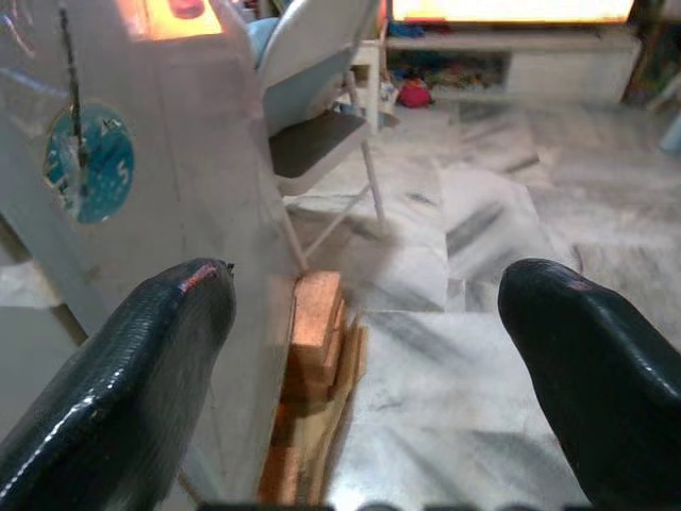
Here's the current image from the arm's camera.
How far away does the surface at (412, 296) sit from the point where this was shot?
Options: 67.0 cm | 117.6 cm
117.6 cm
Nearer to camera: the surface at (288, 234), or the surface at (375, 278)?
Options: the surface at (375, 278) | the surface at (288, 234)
the surface at (288, 234)
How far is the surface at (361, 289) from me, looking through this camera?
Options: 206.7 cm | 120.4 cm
120.4 cm
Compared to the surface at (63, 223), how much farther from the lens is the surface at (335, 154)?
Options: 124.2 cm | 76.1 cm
76.1 cm
